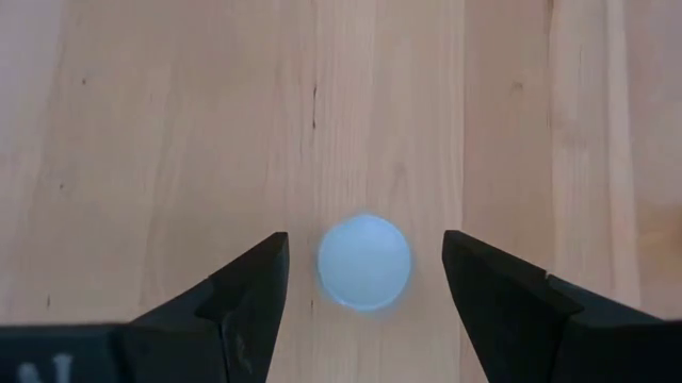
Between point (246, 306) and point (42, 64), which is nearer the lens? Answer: Point (246, 306)
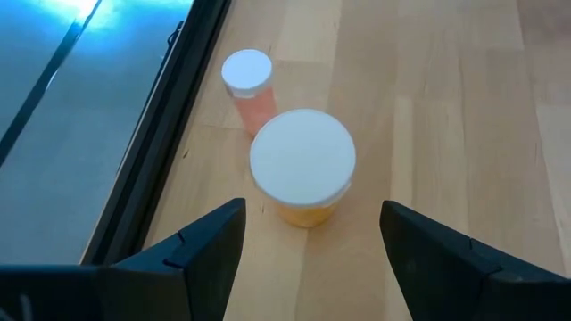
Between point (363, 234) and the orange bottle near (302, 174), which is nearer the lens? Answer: The orange bottle near (302, 174)
